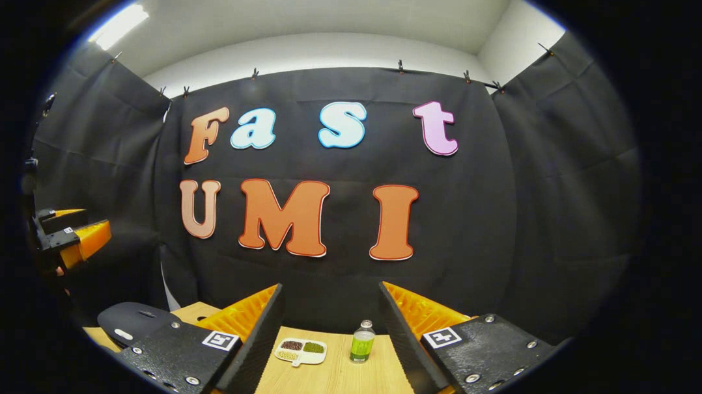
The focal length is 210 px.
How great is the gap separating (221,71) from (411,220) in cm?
147.5

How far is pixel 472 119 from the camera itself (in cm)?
76.8

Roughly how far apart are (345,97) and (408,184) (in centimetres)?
49.1

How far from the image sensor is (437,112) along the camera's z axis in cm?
77.2

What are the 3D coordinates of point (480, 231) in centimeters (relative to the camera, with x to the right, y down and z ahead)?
(51.5, 15.6, 69.9)

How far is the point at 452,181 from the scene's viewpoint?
732 mm

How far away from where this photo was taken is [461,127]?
765 mm

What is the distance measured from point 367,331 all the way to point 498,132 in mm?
1028

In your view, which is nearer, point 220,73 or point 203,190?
point 203,190

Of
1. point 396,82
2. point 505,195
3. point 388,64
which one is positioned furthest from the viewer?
point 388,64

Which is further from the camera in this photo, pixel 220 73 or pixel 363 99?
pixel 220 73

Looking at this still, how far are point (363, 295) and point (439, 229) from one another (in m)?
0.39

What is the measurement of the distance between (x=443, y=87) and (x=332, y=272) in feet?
3.43

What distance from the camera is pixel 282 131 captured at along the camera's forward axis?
77.8 cm

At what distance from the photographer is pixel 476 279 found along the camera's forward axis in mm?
671

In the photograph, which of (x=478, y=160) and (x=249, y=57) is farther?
(x=249, y=57)

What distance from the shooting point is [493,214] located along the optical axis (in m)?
0.70

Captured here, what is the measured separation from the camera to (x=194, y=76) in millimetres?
922

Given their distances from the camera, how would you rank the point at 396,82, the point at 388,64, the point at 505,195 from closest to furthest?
the point at 505,195 < the point at 396,82 < the point at 388,64

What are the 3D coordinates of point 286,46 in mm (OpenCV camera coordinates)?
(-373, -1084, 935)

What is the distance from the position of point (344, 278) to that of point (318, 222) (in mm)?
258

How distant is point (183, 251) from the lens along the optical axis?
744mm

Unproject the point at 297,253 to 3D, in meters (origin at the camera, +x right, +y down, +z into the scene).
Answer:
(-0.195, 0.241, 0.725)
